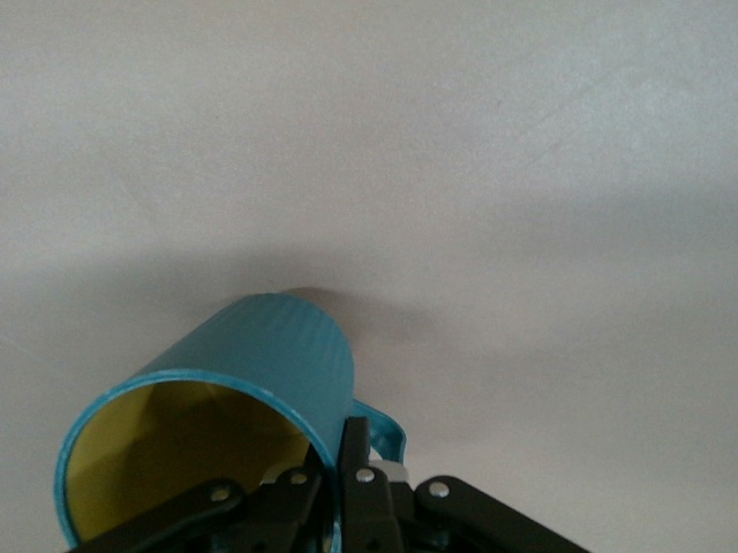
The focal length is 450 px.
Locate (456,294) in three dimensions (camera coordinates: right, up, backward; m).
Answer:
(0.042, -0.008, -0.222)

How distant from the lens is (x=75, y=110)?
8.25 inches

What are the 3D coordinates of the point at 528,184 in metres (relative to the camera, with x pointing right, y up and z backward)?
(0.074, 0.044, -0.211)

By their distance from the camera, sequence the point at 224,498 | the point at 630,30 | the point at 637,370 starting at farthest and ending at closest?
the point at 637,370, the point at 630,30, the point at 224,498

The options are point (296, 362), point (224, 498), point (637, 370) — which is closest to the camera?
point (224, 498)

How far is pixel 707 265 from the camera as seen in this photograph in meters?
0.215

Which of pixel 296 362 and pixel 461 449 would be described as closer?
pixel 296 362

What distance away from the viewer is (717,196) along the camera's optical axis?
0.208 meters

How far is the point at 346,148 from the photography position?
0.210m

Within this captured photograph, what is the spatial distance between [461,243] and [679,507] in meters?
0.189

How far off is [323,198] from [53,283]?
0.147m

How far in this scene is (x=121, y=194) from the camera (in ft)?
0.711

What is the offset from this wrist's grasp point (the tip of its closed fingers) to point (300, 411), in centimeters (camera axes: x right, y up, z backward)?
(-0.9, 2.2, 3.9)

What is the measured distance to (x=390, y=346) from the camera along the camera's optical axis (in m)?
0.229

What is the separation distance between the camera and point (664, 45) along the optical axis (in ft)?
0.647

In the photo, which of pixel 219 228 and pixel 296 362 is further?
pixel 219 228

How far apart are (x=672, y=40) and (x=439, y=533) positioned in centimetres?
22.4

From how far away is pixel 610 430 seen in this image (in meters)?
0.233

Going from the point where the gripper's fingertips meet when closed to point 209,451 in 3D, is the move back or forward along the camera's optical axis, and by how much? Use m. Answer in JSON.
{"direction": "forward", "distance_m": 0.030}

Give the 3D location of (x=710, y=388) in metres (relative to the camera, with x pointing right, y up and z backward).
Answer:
(0.174, -0.057, -0.227)

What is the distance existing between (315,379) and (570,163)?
15.5 centimetres

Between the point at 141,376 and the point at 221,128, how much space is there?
0.131 m

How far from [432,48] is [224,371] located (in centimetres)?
16.6

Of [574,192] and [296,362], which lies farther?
[574,192]

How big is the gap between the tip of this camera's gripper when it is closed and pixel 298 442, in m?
0.053

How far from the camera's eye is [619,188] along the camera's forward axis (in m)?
0.210

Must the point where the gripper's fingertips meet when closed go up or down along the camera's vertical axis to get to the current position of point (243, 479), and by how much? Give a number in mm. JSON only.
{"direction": "down", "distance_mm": 25}
